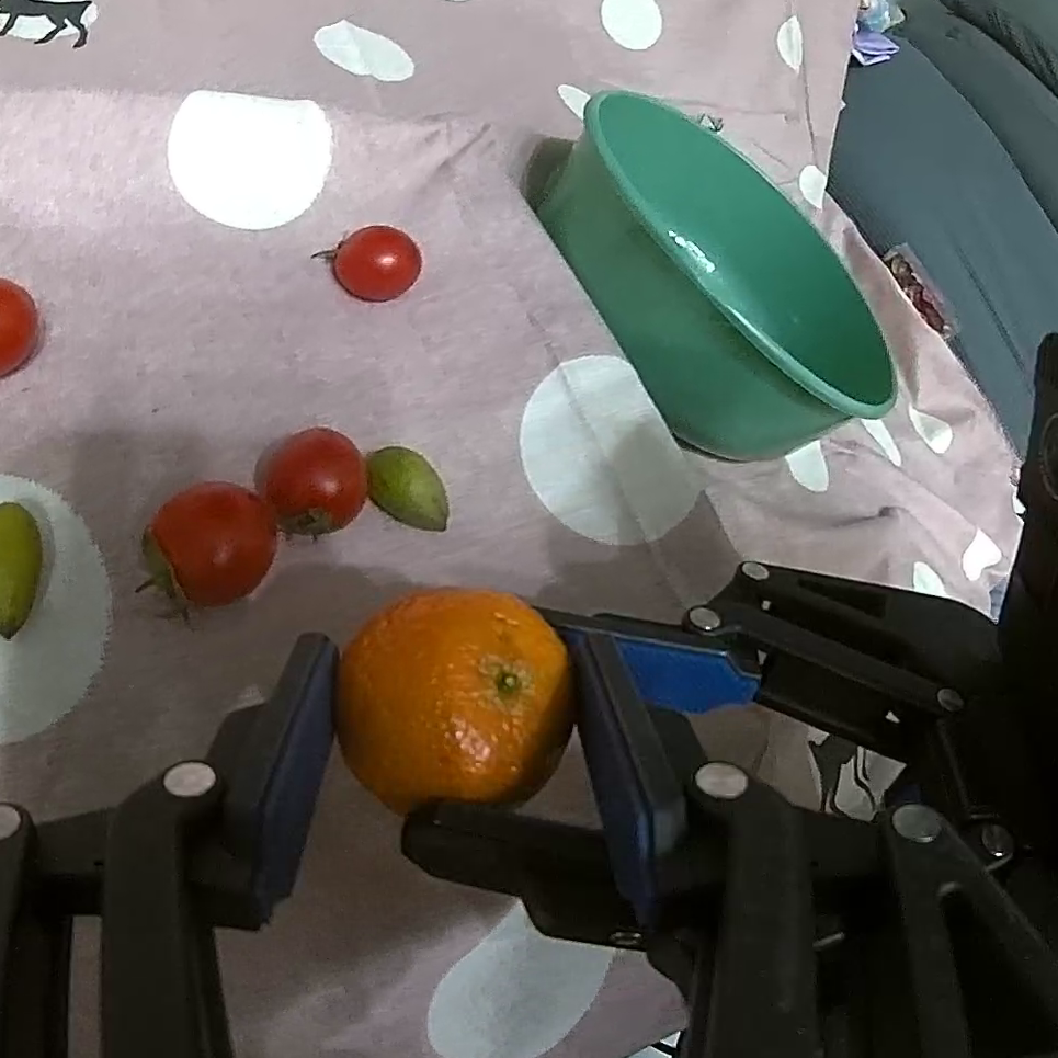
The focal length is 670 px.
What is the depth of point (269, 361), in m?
0.208
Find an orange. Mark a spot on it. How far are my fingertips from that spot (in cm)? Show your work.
Where the fingertips would meet: pixel (464, 660), depth ~ 13.1 cm
Orange: pixel (455, 697), depth ~ 9.9 cm
Ahead = object depth - fingertip depth = 9.9 - 13.1 = -3.2 cm
Right of the fingertips ~ -0.1 cm
Down from the fingertips ~ -0.2 cm
Straight-line distance = sqrt(ahead**2 + right**2 + down**2) = sqrt((-3.2)**2 + (-0.1)**2 + (-0.2)**2) = 3.2 cm
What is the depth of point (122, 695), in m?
0.137
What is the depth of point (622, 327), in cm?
25.5
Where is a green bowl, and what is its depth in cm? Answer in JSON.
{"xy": [727, 383], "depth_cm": 24.5}
